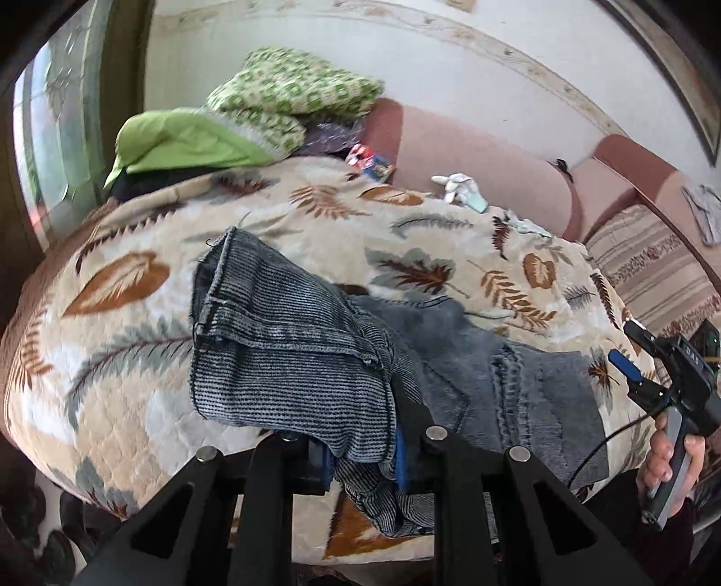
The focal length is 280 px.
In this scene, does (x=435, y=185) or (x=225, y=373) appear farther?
(x=435, y=185)

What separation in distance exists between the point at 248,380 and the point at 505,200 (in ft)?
2.731

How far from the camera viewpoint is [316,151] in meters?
0.605

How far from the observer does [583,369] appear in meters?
0.288

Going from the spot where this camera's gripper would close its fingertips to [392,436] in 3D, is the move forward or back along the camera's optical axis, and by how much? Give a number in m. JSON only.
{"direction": "back", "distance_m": 0.055}

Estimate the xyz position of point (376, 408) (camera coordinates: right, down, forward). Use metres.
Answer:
(0.005, 0.029, 0.078)

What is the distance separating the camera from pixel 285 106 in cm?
48.2

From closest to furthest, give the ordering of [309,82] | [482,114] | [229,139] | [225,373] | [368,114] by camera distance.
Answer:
[225,373] < [229,139] < [309,82] < [368,114] < [482,114]

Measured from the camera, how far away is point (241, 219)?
0.384m

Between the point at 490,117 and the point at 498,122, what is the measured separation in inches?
1.57

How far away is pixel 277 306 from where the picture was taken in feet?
0.274

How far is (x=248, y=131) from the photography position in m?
0.439

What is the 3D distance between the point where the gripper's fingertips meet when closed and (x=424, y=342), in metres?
0.149

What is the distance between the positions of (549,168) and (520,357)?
83.8 centimetres

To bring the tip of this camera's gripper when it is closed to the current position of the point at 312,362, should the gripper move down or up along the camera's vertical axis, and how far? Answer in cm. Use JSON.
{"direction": "up", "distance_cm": 2.0}

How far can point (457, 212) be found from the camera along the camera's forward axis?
599mm

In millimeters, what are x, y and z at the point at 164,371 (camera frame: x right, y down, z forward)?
(-172, 54, 196)

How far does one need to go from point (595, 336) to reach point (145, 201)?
0.869 metres

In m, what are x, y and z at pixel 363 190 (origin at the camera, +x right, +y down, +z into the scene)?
(0.009, -0.258, 0.559)

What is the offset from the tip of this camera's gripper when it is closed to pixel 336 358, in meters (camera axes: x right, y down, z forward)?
(-0.007, -0.020, -0.048)

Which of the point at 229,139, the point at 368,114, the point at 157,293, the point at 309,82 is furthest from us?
the point at 368,114

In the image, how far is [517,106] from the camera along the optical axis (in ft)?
2.255

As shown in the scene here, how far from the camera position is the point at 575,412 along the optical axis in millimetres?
243

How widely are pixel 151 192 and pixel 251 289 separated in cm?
47.8

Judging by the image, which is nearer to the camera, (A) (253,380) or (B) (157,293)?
(A) (253,380)

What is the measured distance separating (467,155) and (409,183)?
190mm

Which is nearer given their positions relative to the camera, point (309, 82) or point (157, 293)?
point (157, 293)
